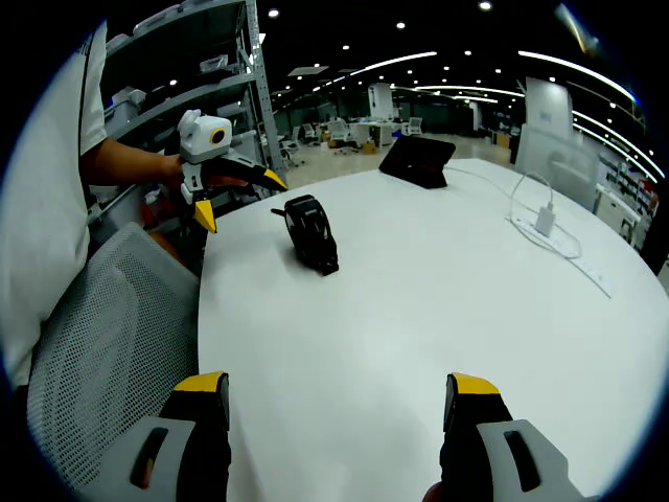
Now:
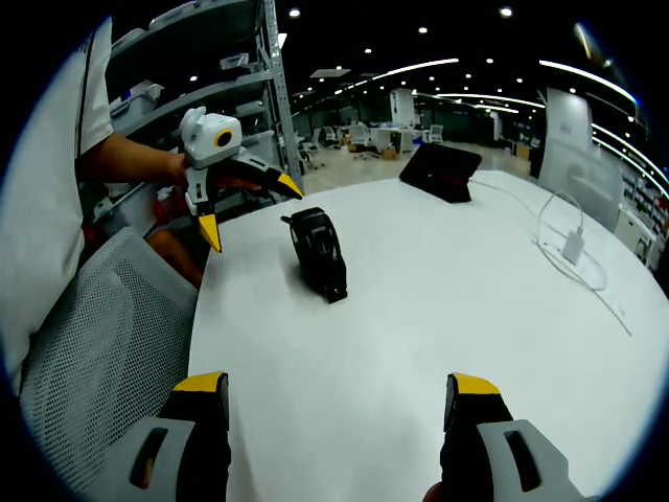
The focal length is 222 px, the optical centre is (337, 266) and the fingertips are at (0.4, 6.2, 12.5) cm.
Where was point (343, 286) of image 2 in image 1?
[335, 260]
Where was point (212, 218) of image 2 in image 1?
[208, 203]
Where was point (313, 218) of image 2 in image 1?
[304, 203]
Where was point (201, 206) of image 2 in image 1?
[197, 194]
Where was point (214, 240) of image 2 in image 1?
[211, 224]
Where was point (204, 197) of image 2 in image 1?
[199, 186]
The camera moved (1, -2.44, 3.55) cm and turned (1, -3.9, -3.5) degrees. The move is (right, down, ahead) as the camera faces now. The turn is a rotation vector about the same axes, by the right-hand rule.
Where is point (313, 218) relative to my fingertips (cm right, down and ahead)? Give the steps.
Match in image 1: (304, 203)
Lens distortion: too large to triangulate
Estimated depth ≈ 24.9 cm
Right of the camera ≈ -2.8 cm
Down from the camera ≈ -5.6 cm
Offset = (right, down, depth) − fingertips = (-2.8, -5.6, 24.9) − (0.4, 6.2, 12.5) = (-3.2, -11.8, 12.4) cm
Is that point where the fingertips would close? no
